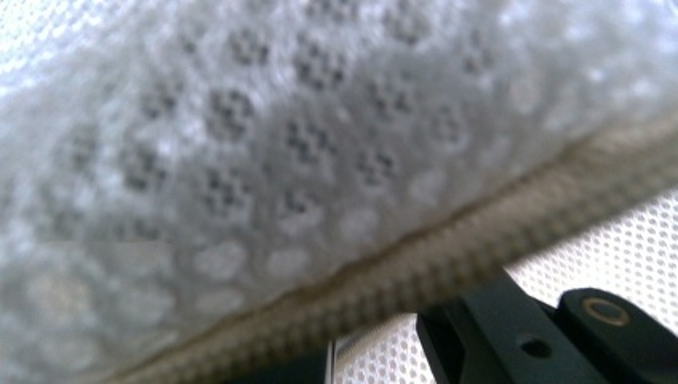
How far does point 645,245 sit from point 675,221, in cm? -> Somewhere around 2.4 centimeters.
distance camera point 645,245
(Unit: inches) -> Somewhere near 6.6 inches.
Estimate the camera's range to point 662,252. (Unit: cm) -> Roughly 16.9 centimeters.
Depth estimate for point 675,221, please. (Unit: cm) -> It's 17.5 centimeters away.
